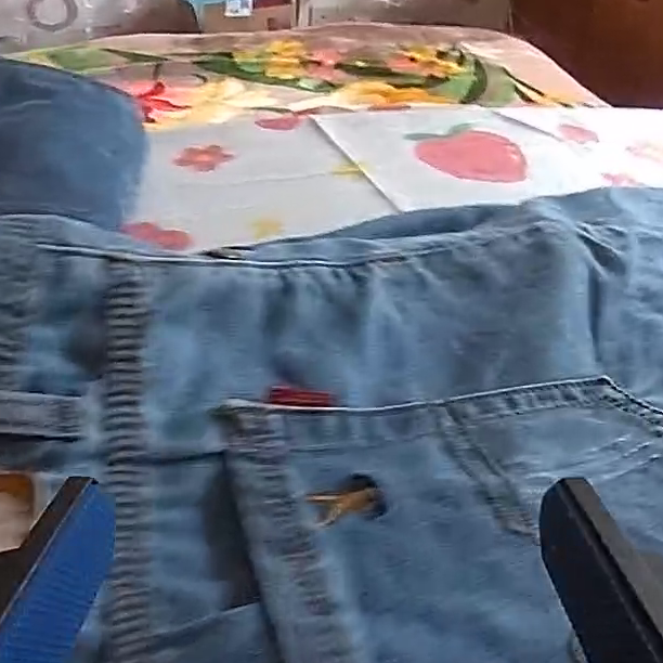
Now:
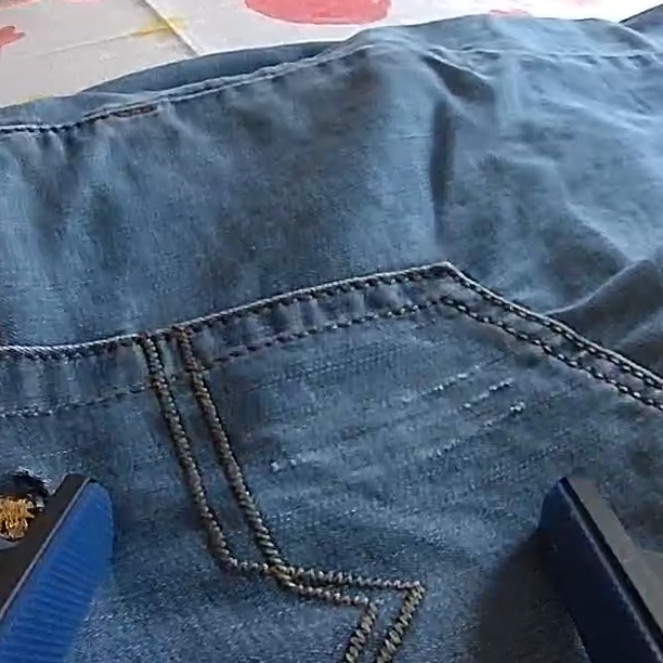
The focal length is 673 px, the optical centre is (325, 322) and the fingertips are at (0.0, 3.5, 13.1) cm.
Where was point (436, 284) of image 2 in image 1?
[600, 388]
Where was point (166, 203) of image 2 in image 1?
[423, 326]
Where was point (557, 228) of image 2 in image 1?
out of view
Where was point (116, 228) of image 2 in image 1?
[394, 338]
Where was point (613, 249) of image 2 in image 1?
out of view
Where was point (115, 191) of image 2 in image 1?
[389, 314]
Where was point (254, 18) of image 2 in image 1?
[426, 170]
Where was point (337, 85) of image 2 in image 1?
[525, 251]
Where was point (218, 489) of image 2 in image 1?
[493, 485]
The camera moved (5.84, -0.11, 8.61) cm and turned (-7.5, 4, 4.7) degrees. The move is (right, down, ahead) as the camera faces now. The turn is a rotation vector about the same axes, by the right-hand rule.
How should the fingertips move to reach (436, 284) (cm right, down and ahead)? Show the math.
Match in image 1: (600, 388)
Lens distortion: too large to triangulate
Depth ≈ 14.9 cm
Right of the camera = (x − centre x) × depth ÷ focal length = (436 − 325) × 14.9 ÷ 673 = 2.5 cm
Down from the camera = (y − centre y) × depth ÷ focal length = (284 − 322) × 14.9 ÷ 673 = -0.8 cm
From the fingertips = (right, down, depth) − fingertips = (2.5, -0.8, 14.9) − (0.0, 3.5, 13.1) = (2.5, -4.3, 1.8) cm
Between the fingers? no
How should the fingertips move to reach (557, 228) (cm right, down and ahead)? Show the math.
Match in image 1: out of view, so can't triangulate
Depth ≈ 16.0 cm
Right of the camera ≈ 5.8 cm
Down from the camera ≈ -2.4 cm
From the fingertips = (right, down, depth) − fingertips = (5.8, -2.4, 16.0) − (0.0, 3.5, 13.1) = (5.8, -5.9, 2.9) cm
Between the fingers? no
